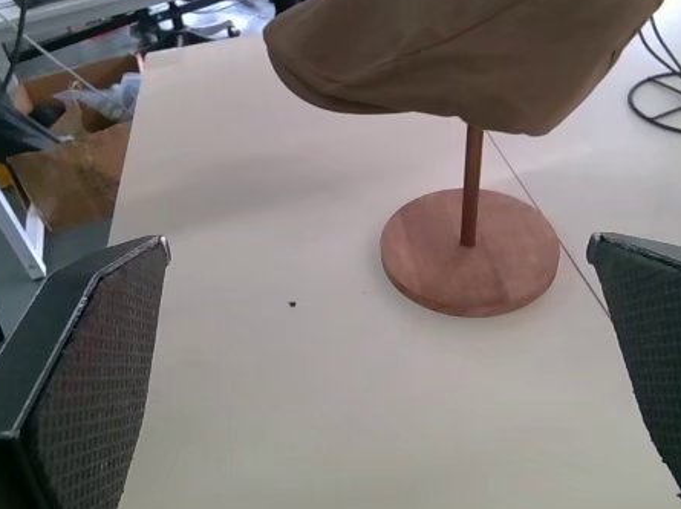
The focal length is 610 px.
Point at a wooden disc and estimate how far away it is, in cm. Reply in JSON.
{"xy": [490, 278], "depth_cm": 45.7}
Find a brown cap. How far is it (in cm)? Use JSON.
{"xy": [490, 16], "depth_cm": 31.6}
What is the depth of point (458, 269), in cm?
47.0
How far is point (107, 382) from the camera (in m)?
0.07
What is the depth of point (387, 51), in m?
0.34
